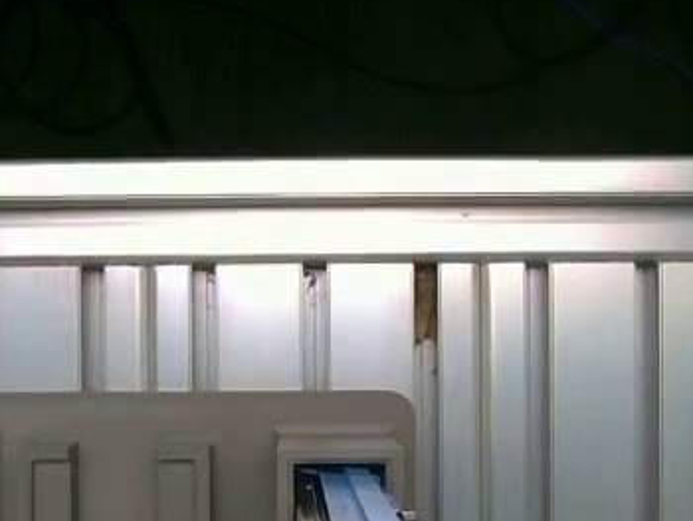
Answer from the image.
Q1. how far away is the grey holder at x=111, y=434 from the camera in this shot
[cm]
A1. About 26.1cm from the camera.

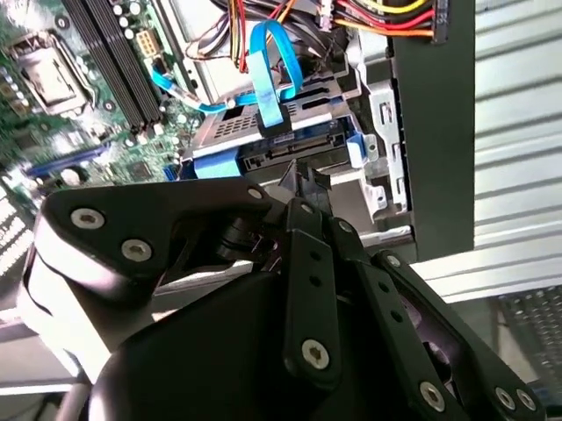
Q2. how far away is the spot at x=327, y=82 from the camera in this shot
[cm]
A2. About 26.8cm from the camera.

